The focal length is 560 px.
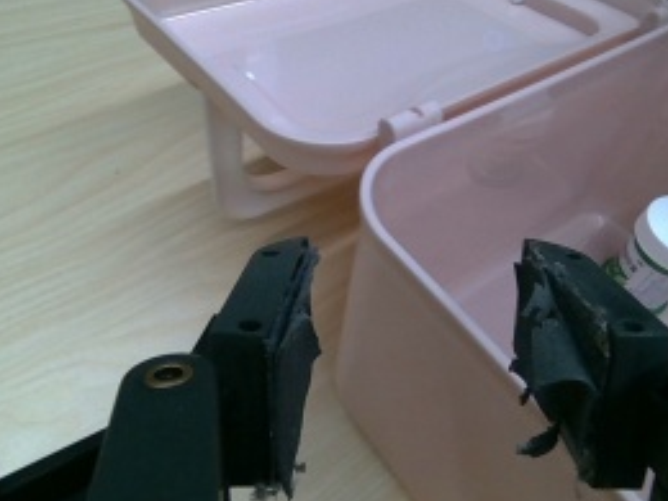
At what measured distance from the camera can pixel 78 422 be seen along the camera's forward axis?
232mm

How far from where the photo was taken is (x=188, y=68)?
209 millimetres

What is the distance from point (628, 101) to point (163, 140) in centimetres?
25.0

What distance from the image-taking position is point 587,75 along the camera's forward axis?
0.680 ft

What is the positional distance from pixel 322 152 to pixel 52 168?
0.206 meters

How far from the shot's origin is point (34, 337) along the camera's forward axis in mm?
253

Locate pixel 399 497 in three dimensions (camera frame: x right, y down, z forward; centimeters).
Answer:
(2.7, 10.0, 22.4)

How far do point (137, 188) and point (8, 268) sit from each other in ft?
0.241

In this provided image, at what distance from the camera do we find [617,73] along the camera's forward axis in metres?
0.223

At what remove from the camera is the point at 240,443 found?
7.6cm

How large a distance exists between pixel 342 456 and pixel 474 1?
0.247 meters

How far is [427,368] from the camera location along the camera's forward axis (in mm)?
159

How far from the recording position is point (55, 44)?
379mm

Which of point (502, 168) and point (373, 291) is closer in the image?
point (373, 291)

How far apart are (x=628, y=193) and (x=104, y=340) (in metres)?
0.283

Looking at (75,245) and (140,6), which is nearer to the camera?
(140,6)

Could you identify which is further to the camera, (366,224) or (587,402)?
(366,224)

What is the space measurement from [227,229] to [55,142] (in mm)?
116

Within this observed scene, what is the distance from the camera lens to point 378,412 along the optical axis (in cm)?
20.8

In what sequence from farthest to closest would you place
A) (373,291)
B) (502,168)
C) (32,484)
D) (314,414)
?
(314,414)
(502,168)
(373,291)
(32,484)

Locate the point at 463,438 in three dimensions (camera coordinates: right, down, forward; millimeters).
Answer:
(38, 54, 158)

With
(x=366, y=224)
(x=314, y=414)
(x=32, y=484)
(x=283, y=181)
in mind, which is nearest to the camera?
(x=32, y=484)

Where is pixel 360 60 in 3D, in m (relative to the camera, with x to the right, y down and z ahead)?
(0.013, -0.087, 0.256)
